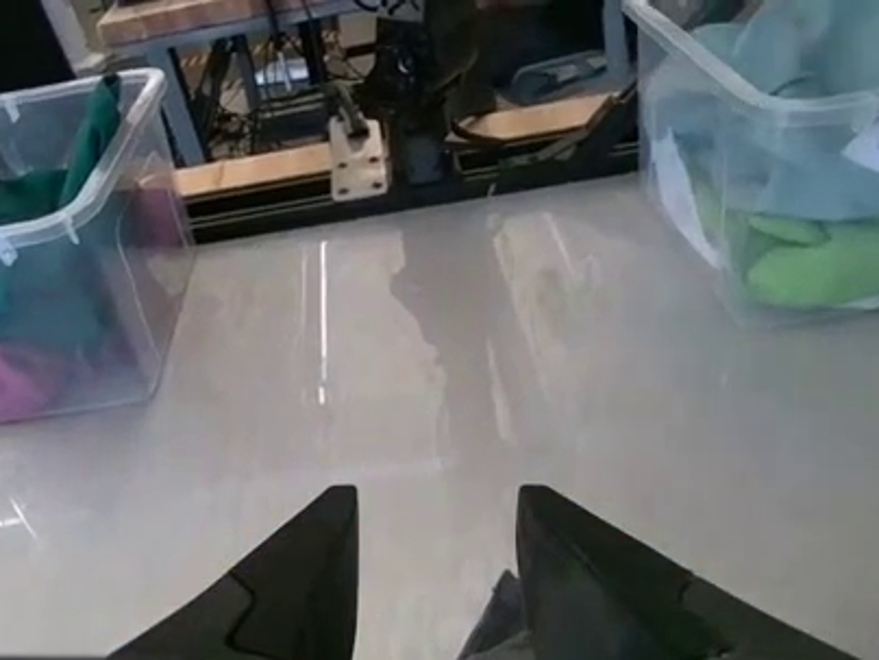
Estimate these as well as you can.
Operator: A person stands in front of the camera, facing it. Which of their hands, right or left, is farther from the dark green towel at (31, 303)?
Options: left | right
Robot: left
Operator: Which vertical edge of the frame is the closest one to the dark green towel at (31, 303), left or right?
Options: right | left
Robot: left
